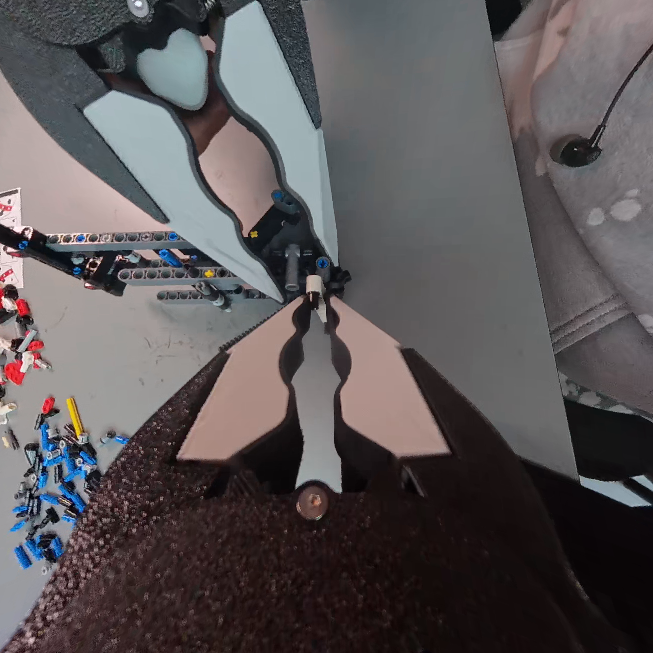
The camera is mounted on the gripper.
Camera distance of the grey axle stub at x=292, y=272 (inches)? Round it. Around 6 in.
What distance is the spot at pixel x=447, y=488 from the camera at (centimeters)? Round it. Around 6 cm.
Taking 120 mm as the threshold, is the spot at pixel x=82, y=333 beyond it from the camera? Yep.
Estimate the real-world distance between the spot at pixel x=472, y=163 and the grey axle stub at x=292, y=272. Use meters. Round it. Around 0.14 m.
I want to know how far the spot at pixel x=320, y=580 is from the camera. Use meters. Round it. Around 0.04 m.
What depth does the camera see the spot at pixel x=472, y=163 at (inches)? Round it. Around 7 in.
